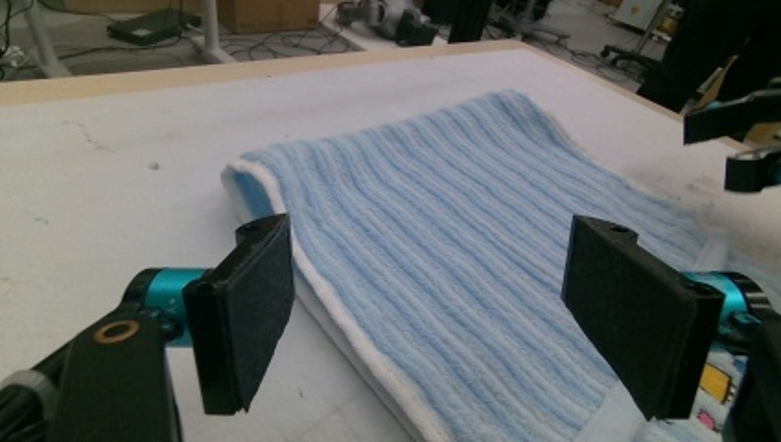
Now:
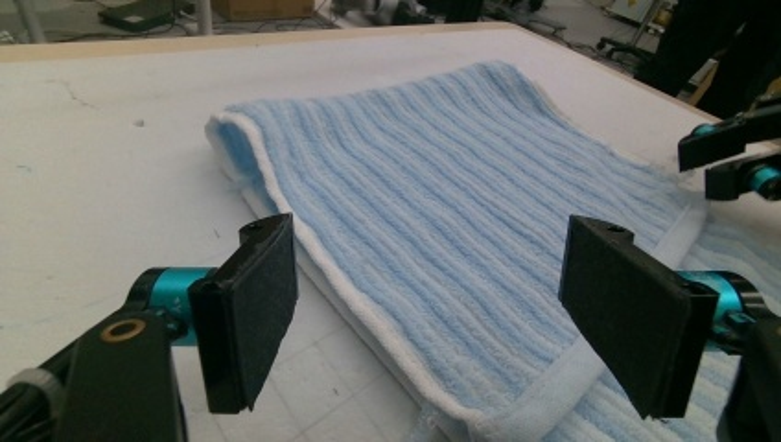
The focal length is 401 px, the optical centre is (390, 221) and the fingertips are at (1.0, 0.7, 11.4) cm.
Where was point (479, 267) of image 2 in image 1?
[500, 321]
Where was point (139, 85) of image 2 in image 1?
[152, 124]
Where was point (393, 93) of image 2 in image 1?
[406, 127]
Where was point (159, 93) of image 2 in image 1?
[173, 131]
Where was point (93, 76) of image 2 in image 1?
[107, 115]
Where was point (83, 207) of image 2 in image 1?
[99, 262]
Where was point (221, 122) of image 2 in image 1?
[238, 171]
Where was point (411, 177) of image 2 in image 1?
[428, 221]
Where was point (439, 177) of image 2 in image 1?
[456, 220]
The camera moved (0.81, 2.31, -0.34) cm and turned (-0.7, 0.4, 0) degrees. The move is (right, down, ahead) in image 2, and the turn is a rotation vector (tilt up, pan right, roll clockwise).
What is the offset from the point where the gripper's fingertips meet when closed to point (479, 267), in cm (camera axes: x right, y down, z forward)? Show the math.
Same point in image 1: (500, 321)
Lens distortion: small
Without the rotation = (500, 321) rotated by (0.7, -0.4, 0) degrees = (497, 316)
Parallax in y = 316 − 267 = 49 px
Pixels from centre = 316 − 221 = 95 px
Depth = (focal length × move down − pixels from centre × move ahead) ÷ parallax = (401 × 2.31 − 95 × (-0.34)) ÷ 49 = (926.31 − (-32.3)) ÷ 49 = 958.61 ÷ 49 = 19.6 cm
Right of the camera = (x − centre x) × depth ÷ focal length = (479 − 390) × 19.6 ÷ 401 = 4.4 cm
Down from the camera = (y − centre y) × depth ÷ focal length = (267 − 221) × 19.6 ÷ 401 = 2.2 cm
From the fingertips = (right, down, depth) − fingertips = (4.4, 2.2, 19.6) − (1.0, 0.7, 11.4) = (3.4, 1.5, 8.2) cm
Would the fingertips close on that exact spot? no
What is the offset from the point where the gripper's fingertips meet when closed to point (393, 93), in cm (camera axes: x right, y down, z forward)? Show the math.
Same point in image 1: (406, 127)
Lens distortion: small
Without the rotation = (406, 127) rotated by (0.7, -0.4, 0) degrees = (403, 122)
Parallax in y = 122 − 93 = 29 px
Pixels from centre = 122 − 221 = -99 px
Depth = (focal length × move down − pixels from centre × move ahead) ÷ parallax = (401 × 2.31 − (-99) × (-0.34)) ÷ 29 = (926.31 − 33.66) ÷ 29 = 892.65 ÷ 29 = 30.8 cm
Right of the camera = (x − centre x) × depth ÷ focal length = (393 − 390) × 30.8 ÷ 401 = 0.2 cm
Down from the camera = (y − centre y) × depth ÷ focal length = (93 − 221) × 30.8 ÷ 401 = -9.8 cm
From the fingertips = (right, down, depth) − fingertips = (0.2, -9.8, 30.8) − (1.0, 0.7, 11.4) = (-0.8, -10.5, 19.4) cm
Would the fingertips close on that exact spot? no
